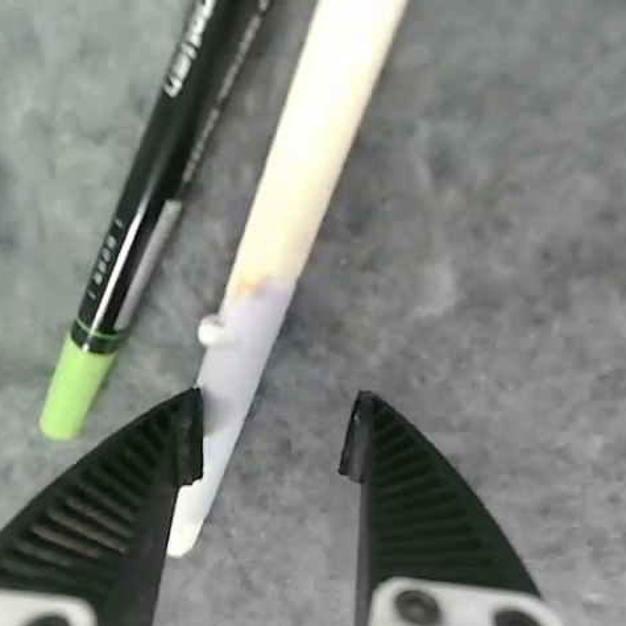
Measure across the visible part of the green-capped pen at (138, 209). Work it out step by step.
Physical size ≈ 1.0 cm
Opposite edges: (119, 201), (175, 225)
Size in pixels = √((175 - 119)² + (225 - 201)²) = 61 px
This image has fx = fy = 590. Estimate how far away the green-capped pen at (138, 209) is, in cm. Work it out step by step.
Distance = focal length × physical size / size in pixels = 590 × 1.0 / 61 = 9.7 cm
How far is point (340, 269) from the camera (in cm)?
11.5
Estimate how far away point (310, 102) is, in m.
0.09
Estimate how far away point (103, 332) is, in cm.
11.3
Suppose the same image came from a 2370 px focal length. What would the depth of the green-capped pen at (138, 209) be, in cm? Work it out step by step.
Distance = focal length × physical size / size in pixels = 2370 × 1.0 / 61 = 38.9 cm
